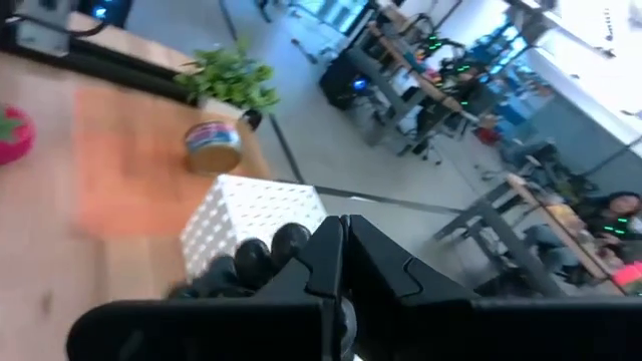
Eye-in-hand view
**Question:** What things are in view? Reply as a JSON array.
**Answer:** ["black gripper", "wooden table", "white perforated container", "dark rounded objects", "can", "orange mat", "green potted plant", "pink pot", "workbenches", "person"]

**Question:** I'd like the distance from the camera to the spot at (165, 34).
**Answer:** 8.2 ft

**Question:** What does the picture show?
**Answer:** A black gripper is over a wooden table with a white perforated container, a can and a plant, in a large room with other workbenches.

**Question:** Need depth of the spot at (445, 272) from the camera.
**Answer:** 8.8 ft

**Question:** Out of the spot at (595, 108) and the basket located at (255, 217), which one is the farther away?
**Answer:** the spot at (595, 108)

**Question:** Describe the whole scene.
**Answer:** A black gripper reaches over a wooden table holding a white perforated container with dark, rounded objects by it, a can, an orange mat and a potted green plant. Behind it is a large room with a pale floor, where more workbenches hold equipment with small green lights. The view is tilted and somewhat blurry, and a person is partly visible at the right edge.

